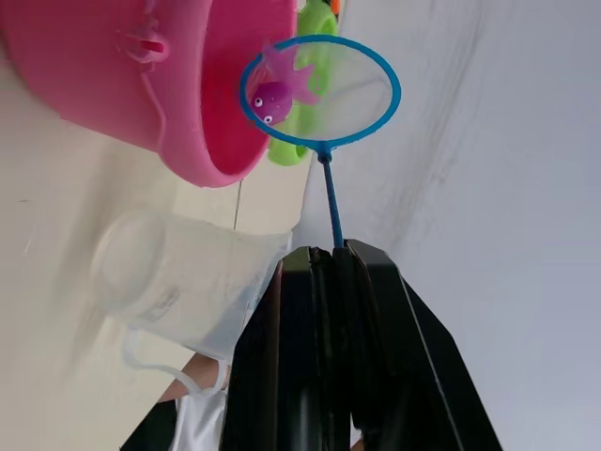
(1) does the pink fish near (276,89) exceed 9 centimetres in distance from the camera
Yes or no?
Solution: Yes.
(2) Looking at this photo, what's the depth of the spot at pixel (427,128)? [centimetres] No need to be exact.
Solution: It's roughly 67 centimetres from the lens.
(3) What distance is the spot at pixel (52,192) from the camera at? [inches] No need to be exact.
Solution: Around 8 inches.
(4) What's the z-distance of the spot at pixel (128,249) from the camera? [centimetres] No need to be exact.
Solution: About 25 centimetres from the camera.
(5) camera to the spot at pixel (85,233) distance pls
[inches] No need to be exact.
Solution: 9 inches or so.
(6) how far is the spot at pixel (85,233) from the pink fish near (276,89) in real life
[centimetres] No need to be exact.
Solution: Roughly 15 centimetres.
